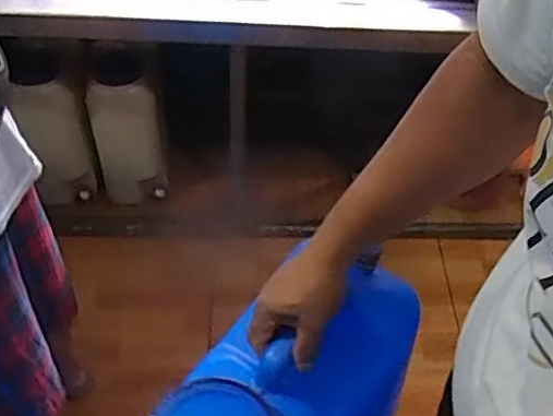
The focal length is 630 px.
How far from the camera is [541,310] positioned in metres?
0.332

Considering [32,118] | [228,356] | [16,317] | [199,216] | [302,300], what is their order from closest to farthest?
[302,300]
[228,356]
[16,317]
[32,118]
[199,216]

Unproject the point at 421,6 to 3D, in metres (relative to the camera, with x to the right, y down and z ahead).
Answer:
(0.334, -0.463, 1.437)

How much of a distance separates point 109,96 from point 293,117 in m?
0.547

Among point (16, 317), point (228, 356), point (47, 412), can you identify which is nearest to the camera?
point (228, 356)

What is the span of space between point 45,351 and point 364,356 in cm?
60.0

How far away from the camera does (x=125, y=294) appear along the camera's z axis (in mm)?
1575

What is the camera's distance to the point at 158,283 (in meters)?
1.644

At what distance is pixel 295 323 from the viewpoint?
0.558 meters

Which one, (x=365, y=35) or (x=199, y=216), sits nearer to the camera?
(x=365, y=35)

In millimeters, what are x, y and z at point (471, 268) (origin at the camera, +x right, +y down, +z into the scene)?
(529, 163, 1664)

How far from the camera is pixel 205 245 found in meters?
1.776

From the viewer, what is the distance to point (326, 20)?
1.367 meters

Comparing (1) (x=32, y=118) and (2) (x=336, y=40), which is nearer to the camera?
(2) (x=336, y=40)

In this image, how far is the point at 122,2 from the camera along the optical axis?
1306 mm

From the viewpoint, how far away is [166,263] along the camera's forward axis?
1696mm

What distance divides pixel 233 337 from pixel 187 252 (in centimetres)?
110.7

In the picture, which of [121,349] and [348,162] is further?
[348,162]

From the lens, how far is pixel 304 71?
177.6 cm

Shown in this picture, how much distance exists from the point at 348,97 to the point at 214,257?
63.3 cm

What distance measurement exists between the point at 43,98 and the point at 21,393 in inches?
29.84

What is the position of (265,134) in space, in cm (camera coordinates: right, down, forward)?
(-3.0, -21.1, 182.9)

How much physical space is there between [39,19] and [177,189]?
2.112 ft
